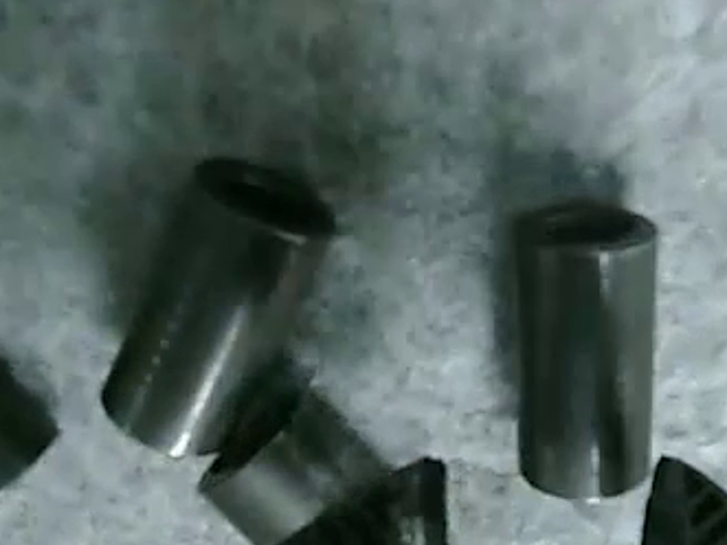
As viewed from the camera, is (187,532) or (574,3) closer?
(574,3)

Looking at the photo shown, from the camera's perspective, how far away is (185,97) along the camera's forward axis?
127 mm

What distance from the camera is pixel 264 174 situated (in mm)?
127

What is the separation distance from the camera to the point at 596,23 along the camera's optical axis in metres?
0.116

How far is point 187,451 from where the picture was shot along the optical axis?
12.6 centimetres

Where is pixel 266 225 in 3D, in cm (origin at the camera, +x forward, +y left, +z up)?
(11.5, 1.1, 0.5)

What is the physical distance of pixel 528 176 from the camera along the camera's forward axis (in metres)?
0.124

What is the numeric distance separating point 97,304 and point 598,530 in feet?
0.248

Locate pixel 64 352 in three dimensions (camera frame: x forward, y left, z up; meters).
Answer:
(0.141, 0.040, -0.011)

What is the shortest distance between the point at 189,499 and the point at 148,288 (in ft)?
0.124

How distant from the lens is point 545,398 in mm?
118

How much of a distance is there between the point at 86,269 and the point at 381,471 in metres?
0.047

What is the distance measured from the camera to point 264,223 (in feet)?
0.377

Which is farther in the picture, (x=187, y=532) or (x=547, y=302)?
(x=187, y=532)

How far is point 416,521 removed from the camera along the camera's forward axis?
0.115 m

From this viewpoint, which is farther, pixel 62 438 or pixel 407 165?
pixel 62 438

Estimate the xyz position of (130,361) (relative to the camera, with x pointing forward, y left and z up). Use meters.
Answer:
(0.125, 0.028, -0.011)

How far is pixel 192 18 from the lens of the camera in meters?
0.124

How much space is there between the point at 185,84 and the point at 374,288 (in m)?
0.034

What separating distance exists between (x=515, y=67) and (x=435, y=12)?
11 mm
